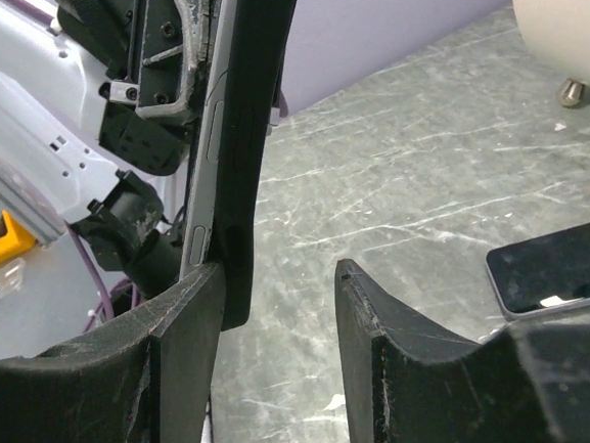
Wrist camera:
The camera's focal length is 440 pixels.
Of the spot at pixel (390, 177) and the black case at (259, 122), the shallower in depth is the black case at (259, 122).
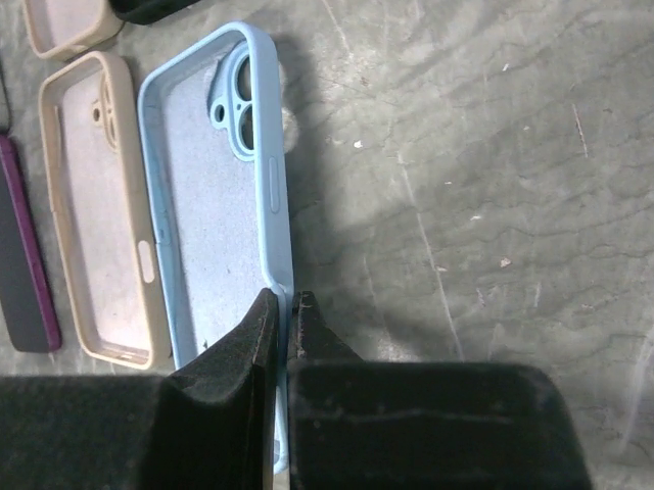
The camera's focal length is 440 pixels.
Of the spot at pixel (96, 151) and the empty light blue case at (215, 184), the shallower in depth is the empty light blue case at (215, 184).
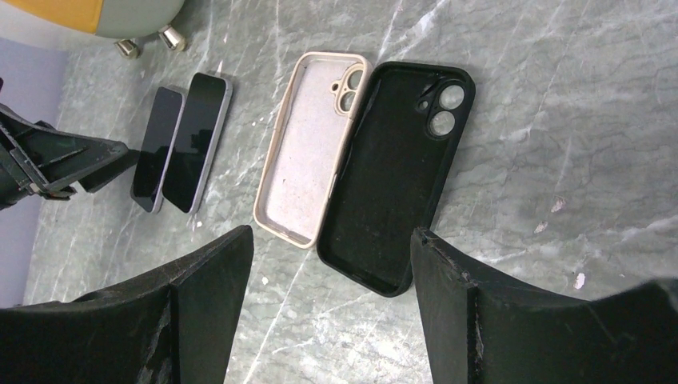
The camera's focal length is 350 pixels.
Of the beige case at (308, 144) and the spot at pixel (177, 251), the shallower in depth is the beige case at (308, 144).
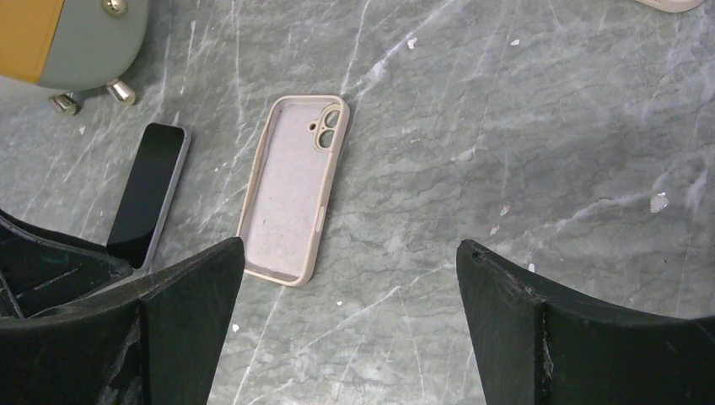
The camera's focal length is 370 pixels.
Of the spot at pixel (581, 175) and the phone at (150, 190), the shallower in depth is the spot at pixel (581, 175).
